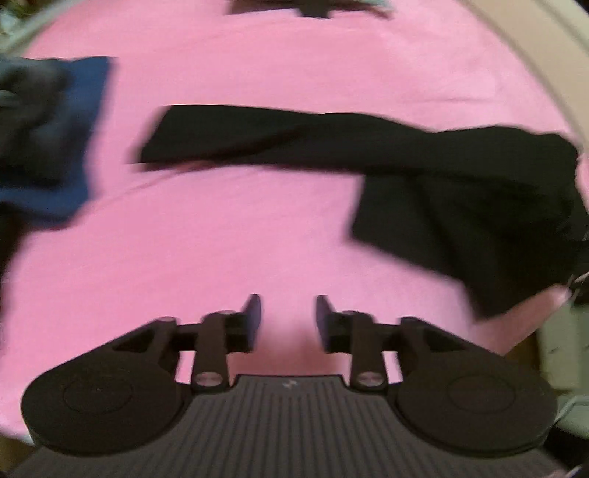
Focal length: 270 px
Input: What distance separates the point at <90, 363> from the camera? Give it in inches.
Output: 2.4 in
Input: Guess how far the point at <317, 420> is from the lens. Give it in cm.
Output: 5.6 cm
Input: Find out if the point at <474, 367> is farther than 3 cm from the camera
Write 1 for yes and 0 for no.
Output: 1
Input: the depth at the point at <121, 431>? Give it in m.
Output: 0.042 m
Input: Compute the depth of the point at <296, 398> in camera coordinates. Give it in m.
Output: 0.062 m
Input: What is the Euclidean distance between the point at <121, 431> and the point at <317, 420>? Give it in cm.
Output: 4.6 cm
